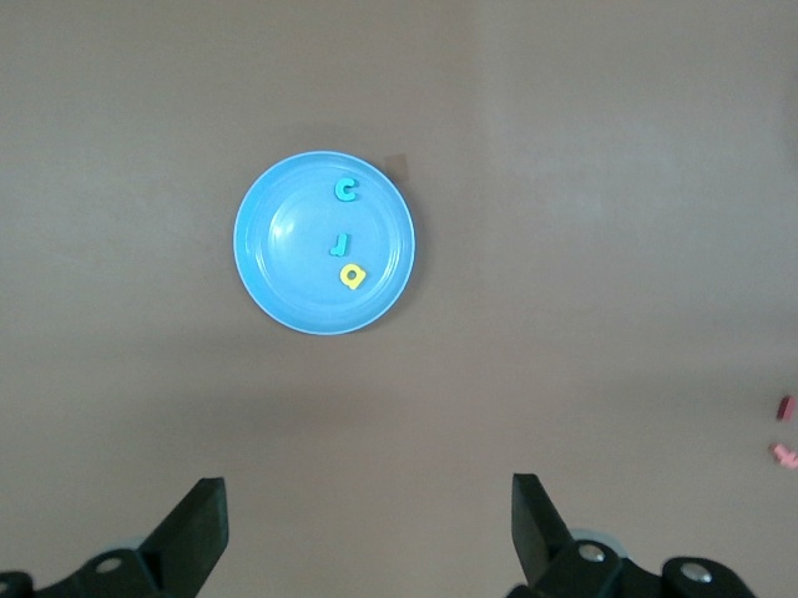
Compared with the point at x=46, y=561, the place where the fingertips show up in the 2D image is higher.
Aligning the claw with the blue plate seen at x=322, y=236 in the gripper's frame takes 81 millimeters left and 105 millimeters up.
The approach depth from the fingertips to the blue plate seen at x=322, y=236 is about 388 millimeters.
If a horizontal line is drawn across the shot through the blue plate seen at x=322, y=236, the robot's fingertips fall below it.
